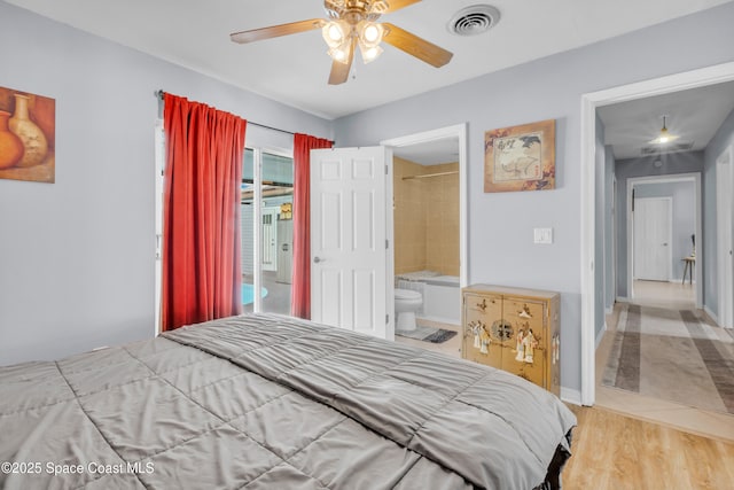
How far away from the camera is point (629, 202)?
6305 millimetres

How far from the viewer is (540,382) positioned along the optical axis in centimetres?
242

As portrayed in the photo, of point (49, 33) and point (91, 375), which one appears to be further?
point (49, 33)

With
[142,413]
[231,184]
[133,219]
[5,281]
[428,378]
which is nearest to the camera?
[142,413]

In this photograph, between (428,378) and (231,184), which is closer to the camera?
(428,378)

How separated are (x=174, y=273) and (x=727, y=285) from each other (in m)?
5.99

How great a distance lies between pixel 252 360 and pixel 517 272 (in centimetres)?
220

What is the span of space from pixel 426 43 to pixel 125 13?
5.97 feet

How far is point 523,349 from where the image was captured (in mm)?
2482

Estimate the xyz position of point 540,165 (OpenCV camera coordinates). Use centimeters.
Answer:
(131, -60, 269)

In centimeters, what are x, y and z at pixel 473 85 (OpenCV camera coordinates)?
(91, -136, 303)

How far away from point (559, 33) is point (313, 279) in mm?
2827

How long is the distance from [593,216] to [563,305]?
26.9 inches

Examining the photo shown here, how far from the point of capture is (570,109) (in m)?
2.58

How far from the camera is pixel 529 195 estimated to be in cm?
277

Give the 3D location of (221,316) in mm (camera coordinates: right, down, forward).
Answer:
(-1156, 567, 2830)

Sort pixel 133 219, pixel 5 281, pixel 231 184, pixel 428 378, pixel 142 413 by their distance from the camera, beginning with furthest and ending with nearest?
pixel 231 184 > pixel 133 219 > pixel 5 281 > pixel 428 378 > pixel 142 413

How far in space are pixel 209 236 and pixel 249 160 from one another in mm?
1012

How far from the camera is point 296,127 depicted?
12.0 feet

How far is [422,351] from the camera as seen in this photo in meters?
1.53

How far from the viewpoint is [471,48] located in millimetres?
2533

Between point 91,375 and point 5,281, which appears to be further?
point 5,281

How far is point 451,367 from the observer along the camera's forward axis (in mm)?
1321
